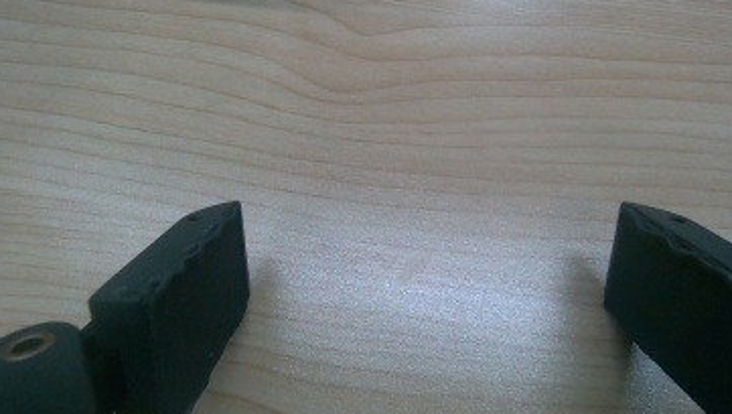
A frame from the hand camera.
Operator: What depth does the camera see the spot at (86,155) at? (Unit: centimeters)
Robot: The camera is 13.0 cm from the spot at (86,155).
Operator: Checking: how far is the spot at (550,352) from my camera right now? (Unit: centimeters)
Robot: 9.8 cm.
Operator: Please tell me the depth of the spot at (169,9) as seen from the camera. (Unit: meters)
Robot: Depth: 0.153 m.
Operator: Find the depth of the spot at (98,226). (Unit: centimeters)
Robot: The spot at (98,226) sits about 12.0 cm away.
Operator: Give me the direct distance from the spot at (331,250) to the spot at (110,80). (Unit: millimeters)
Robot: Approximately 93 mm.
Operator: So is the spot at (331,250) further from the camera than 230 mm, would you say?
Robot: No.
